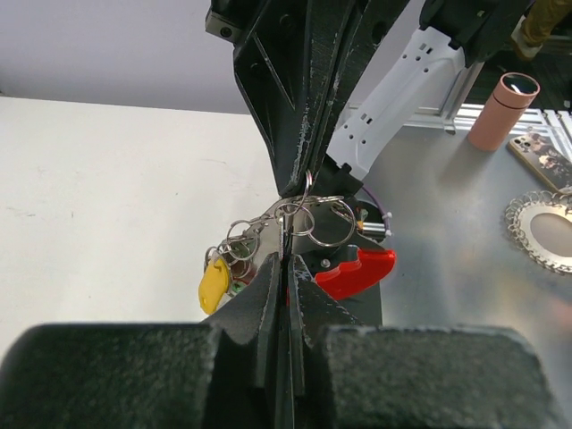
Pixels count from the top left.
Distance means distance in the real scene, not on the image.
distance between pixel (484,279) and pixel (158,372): 59.9cm
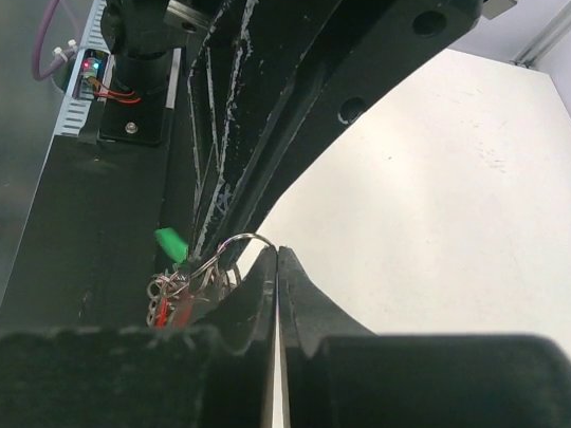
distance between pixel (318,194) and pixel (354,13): 42.5cm
